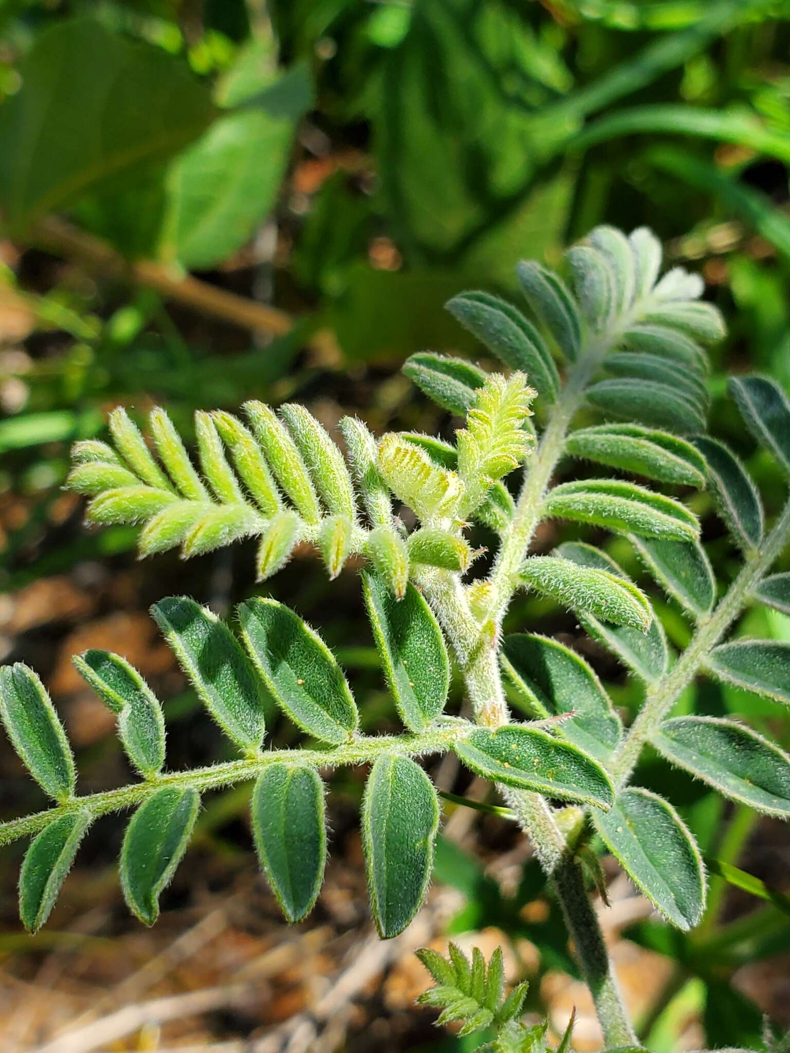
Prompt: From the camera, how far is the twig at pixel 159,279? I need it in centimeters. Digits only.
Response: 22.3

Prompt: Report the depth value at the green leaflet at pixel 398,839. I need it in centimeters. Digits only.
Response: 11.0

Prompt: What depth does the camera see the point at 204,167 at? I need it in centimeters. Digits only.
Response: 21.8

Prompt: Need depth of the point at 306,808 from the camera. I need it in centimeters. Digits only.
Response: 11.1

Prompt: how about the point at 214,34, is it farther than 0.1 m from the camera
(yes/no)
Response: yes

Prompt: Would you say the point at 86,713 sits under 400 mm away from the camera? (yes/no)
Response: yes

